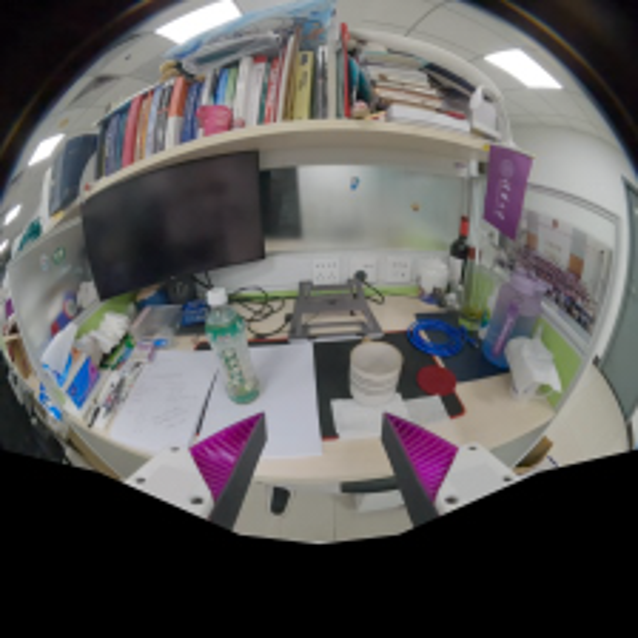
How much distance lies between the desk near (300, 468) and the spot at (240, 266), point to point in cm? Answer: 60.7
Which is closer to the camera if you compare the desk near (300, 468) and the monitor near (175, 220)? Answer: desk
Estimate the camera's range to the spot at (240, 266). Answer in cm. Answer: 73.7
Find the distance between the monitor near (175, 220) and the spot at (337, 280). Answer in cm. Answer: 50.8
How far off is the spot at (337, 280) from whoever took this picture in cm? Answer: 76.1
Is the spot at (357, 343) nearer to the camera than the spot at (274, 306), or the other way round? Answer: spot at (357, 343)
